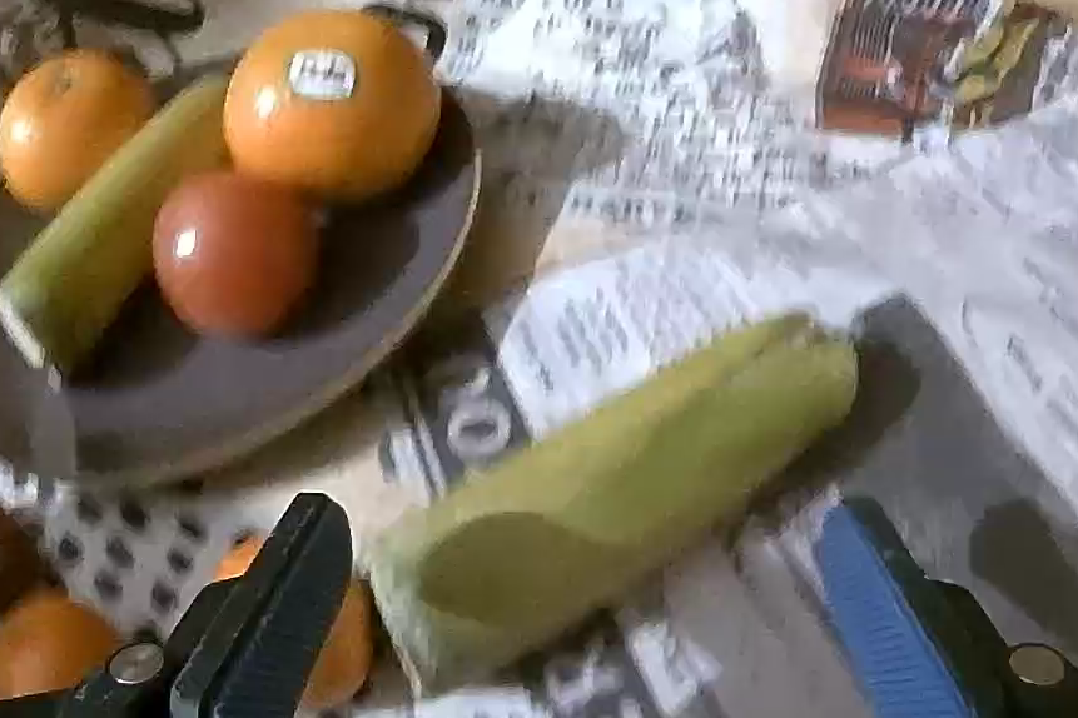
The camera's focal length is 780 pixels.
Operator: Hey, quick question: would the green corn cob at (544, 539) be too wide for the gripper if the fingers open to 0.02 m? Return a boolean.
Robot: True
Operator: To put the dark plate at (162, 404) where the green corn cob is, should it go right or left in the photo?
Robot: Right
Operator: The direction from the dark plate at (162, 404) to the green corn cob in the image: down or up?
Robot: Down
